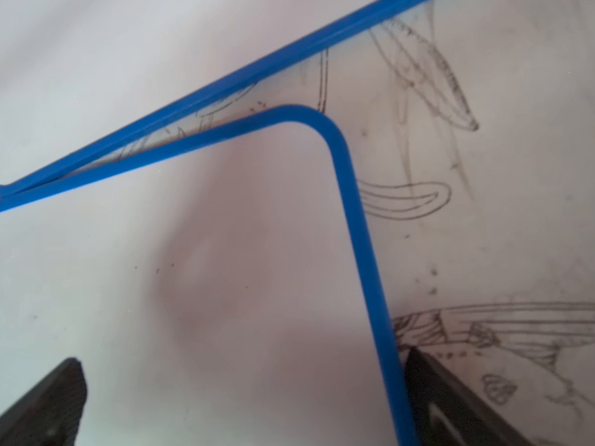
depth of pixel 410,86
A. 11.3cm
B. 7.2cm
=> A. 11.3cm
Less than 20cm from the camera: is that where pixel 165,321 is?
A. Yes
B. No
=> A. Yes
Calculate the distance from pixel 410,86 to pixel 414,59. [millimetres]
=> 9mm
